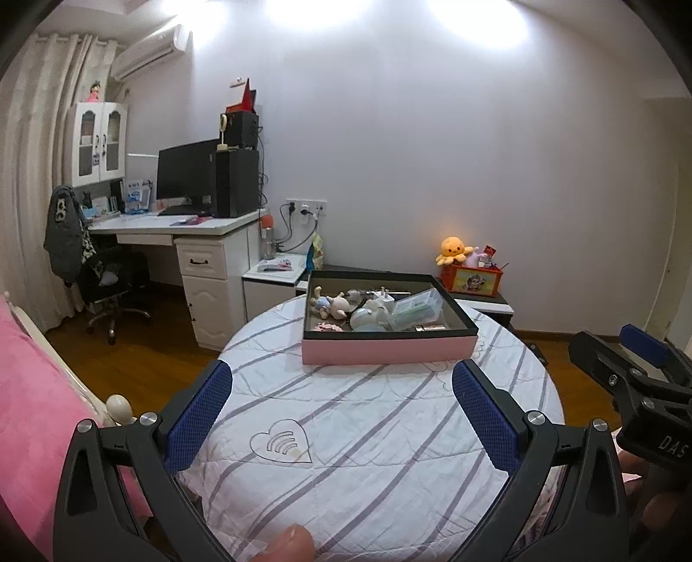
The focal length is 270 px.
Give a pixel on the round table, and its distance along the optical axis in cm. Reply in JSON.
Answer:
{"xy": [367, 432], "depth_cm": 27.4}

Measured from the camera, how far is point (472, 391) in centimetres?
8.6

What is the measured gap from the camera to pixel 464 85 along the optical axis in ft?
3.60

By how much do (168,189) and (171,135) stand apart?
0.48 m

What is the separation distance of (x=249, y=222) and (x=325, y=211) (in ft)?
1.48

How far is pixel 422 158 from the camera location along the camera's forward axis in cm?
133.3

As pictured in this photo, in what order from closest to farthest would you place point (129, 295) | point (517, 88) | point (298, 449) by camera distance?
point (298, 449) < point (517, 88) < point (129, 295)

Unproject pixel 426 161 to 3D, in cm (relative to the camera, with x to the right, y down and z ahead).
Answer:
(49.3, -69.7, 133.4)

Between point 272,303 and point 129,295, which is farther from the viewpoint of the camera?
point 129,295

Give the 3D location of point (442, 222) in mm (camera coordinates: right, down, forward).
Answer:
(604, -365, 1456)

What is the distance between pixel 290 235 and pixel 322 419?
1.43 meters

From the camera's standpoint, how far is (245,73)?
1.23 meters

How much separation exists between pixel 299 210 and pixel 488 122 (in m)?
1.28

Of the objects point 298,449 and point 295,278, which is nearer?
point 298,449

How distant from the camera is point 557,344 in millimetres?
1567

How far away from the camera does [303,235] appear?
63.09 inches

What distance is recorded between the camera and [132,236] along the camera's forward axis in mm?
1171

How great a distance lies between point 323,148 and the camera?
1.39m
